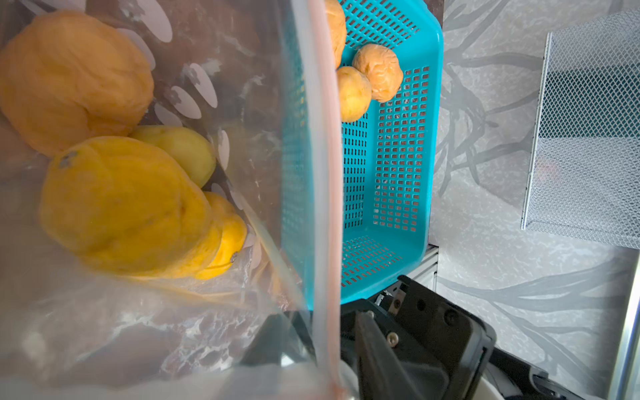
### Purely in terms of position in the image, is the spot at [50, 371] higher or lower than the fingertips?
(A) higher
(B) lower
(B) lower

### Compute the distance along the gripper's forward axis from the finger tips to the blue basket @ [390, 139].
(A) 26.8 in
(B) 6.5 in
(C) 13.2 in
(C) 13.2 in

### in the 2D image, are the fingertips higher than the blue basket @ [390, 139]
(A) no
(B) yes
(A) no

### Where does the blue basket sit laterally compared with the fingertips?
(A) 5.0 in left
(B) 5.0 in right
(B) 5.0 in right

